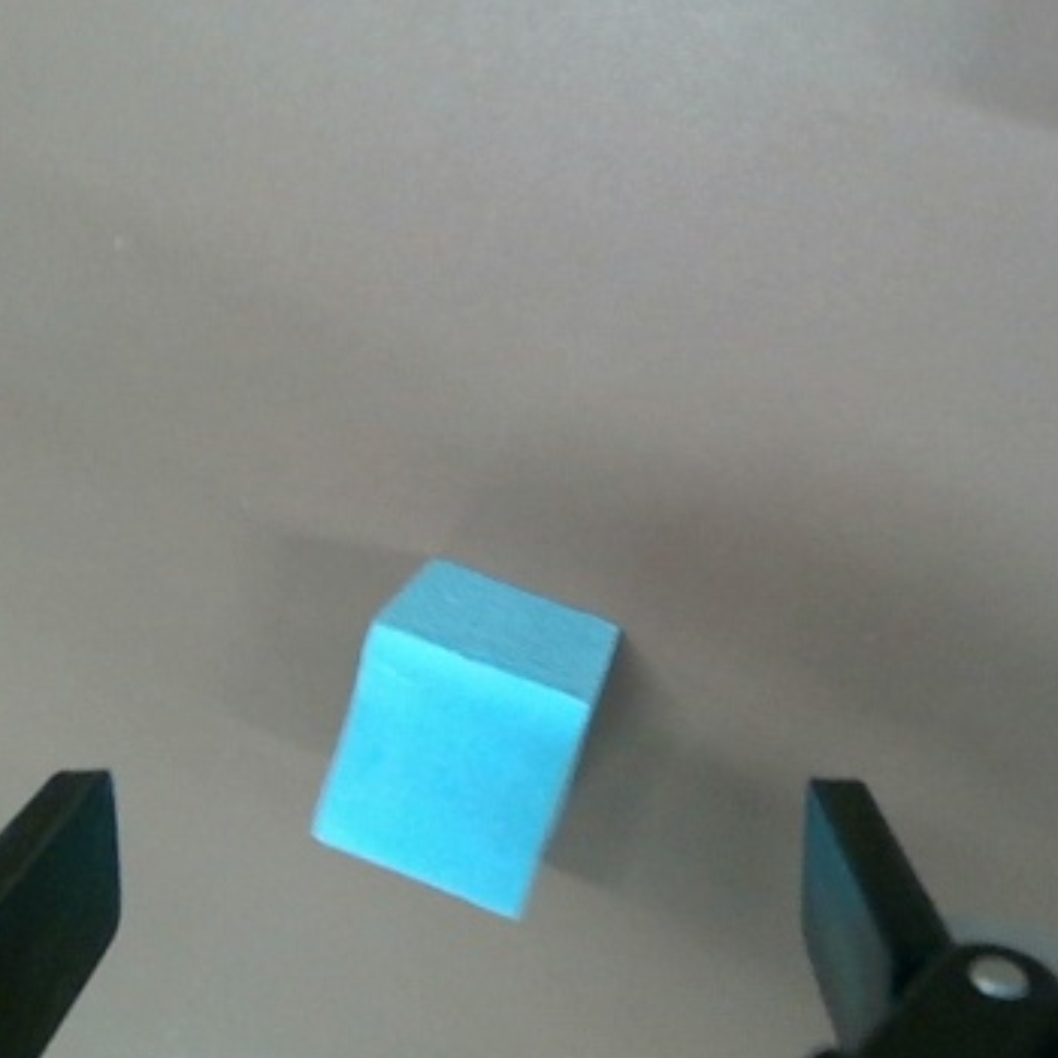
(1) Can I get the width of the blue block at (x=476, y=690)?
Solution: 5.9 centimeters
